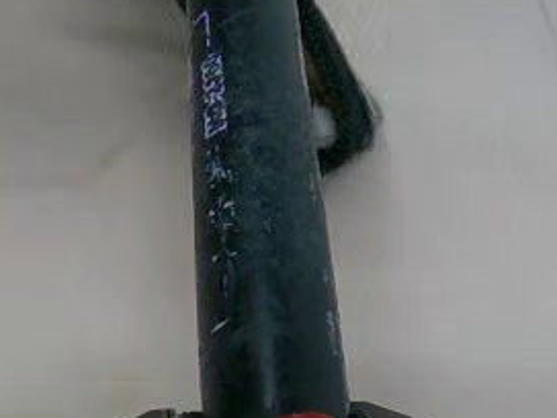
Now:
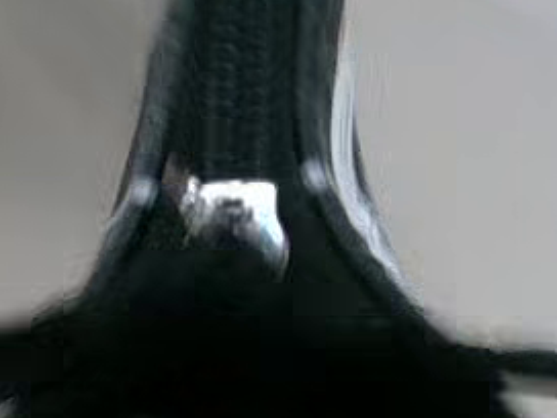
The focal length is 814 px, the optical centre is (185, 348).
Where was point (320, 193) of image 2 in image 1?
moved
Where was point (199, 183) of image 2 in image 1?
out of view
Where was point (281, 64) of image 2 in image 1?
moved
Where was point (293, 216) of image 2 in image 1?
moved
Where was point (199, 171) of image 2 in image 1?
moved
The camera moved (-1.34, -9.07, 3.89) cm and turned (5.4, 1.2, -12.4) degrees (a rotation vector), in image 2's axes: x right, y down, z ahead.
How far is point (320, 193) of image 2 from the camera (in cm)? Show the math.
Match in image 1: it moved, so can't triangulate
Estimated depth ≈ 8.3 cm
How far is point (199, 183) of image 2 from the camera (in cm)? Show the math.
Match in image 1: out of view, so can't triangulate
Estimated depth ≈ 8.3 cm
